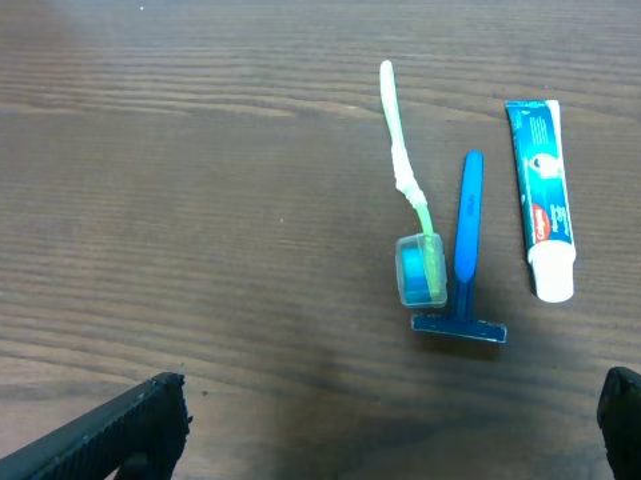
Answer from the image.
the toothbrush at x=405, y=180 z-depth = 25.1 centimeters.
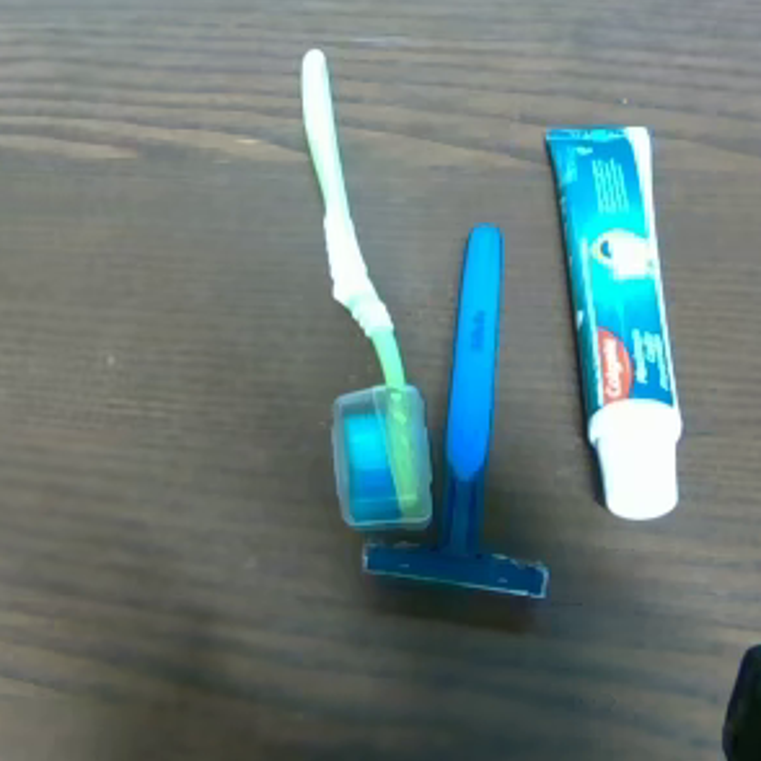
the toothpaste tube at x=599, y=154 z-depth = 25.6 centimeters.
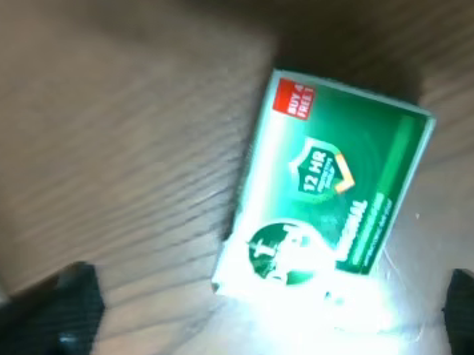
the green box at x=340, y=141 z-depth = 13.8 centimeters.
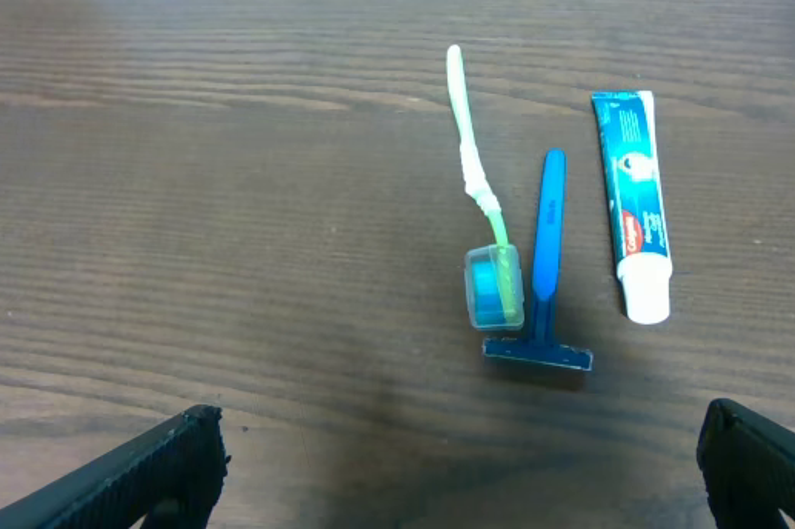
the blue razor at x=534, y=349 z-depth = 19.5 centimeters.
